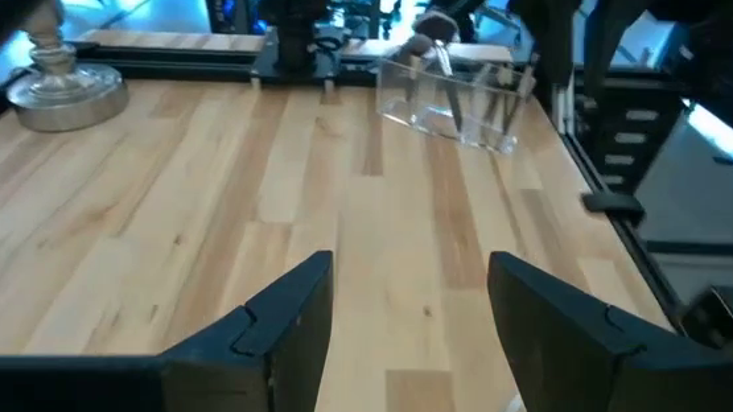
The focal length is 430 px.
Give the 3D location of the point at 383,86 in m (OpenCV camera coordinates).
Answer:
(0.023, -0.158, 0.565)

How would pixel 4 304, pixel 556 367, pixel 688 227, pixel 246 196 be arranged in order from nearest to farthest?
pixel 556 367, pixel 4 304, pixel 246 196, pixel 688 227

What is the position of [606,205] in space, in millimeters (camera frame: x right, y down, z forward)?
(249, -1, 436)

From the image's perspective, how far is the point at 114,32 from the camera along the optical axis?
0.765 m

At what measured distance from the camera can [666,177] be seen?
193.6 cm

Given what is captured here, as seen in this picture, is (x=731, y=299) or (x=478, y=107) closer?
(x=731, y=299)

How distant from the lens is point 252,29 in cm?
198.6

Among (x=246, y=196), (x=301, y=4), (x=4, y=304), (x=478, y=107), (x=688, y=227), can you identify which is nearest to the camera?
(x=4, y=304)

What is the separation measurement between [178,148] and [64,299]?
219 mm

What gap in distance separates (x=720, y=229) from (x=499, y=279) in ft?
6.909

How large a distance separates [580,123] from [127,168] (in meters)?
0.636

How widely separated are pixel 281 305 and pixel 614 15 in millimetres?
275

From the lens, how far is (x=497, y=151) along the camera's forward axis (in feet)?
1.716

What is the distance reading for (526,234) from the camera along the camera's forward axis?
415 millimetres

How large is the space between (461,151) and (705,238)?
1.657 m

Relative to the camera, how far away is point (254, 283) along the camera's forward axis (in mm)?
363

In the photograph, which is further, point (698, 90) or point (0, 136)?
point (698, 90)

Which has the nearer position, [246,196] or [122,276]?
[122,276]

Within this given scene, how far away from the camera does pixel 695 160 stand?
2.054 metres

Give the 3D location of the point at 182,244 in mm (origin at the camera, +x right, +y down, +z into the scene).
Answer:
(-168, 36, 394)

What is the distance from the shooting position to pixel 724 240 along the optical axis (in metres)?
1.629

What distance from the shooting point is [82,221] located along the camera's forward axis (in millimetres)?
415

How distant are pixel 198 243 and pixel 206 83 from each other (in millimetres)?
337
